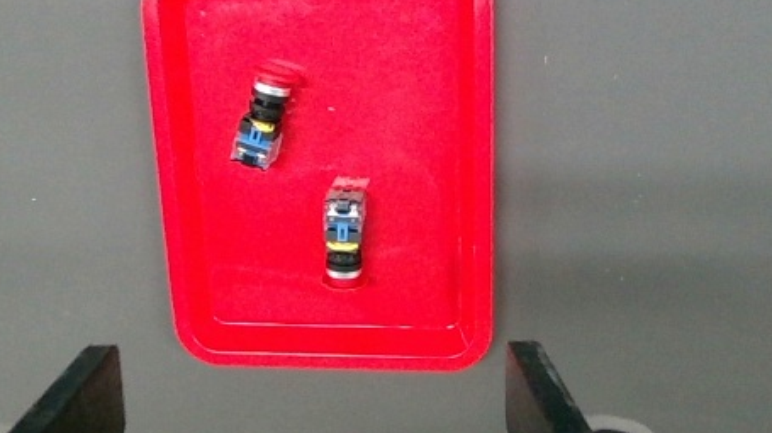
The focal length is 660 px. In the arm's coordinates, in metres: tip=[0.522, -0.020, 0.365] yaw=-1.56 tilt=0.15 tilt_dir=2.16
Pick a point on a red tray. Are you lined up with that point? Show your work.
Red tray: at (384, 33)
Spot straight below the gripper: (403, 138)
Gap right in the picture ≈ -0.015 m
Gap up in the picture ≈ 0.082 m
Picture right, in the arm's axes = (cos(yaw), sin(yaw)) = (cos(-1.56), sin(-1.56)) = (0.011, -1.000)
Picture up, in the arm's axes = (-sin(yaw), cos(yaw)) = (1.000, 0.011)
Move = gap right * picture right + gap up * picture up = -0.015 * (0.011, -1.000) + 0.082 * (1.000, 0.011) = (0.082, 0.016) m
Goal = tip + move = (0.522, -0.020) + (0.082, 0.016) = (0.604, -0.004) m
Length of the move = sqrt(0.082^2 + 0.016^2) = 0.084 m
Lined up (within 0.02 m)? 0.084 >= 0.02, so no
